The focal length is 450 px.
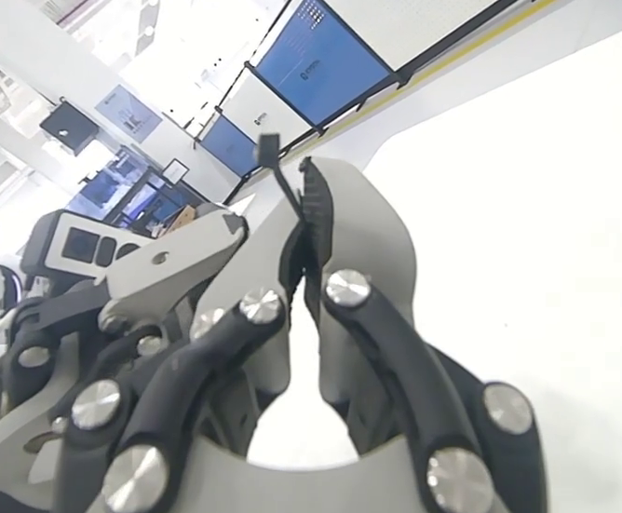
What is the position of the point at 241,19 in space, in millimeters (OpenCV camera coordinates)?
(-1048, -3820, 6155)

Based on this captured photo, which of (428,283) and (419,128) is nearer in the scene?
(428,283)

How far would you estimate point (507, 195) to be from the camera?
35.5 cm

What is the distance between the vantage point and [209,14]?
6083 mm

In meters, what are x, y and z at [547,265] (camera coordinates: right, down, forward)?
(0.160, 0.003, 0.282)

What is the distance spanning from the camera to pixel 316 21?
2.93m

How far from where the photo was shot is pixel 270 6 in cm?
626.5

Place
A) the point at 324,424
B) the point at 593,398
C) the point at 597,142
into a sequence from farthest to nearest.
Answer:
1. the point at 324,424
2. the point at 597,142
3. the point at 593,398

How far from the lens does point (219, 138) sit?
16.236ft

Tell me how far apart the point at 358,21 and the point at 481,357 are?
3.05 m

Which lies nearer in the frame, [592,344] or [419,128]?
[592,344]

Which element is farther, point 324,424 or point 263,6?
point 263,6

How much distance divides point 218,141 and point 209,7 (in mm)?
2738

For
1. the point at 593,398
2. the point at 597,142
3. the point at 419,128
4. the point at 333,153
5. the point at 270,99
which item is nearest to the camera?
the point at 593,398

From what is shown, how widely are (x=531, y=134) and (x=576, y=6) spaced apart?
78.06 inches

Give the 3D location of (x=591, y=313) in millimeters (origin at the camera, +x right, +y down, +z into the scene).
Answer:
(160, 29, 241)

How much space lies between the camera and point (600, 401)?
0.21m

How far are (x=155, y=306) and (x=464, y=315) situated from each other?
23.2 centimetres

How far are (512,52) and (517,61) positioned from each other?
4.54 inches

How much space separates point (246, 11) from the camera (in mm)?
6146

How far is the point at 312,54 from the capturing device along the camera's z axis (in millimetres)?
3230

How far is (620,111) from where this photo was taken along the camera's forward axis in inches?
11.94

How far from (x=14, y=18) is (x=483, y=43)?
483.2 cm
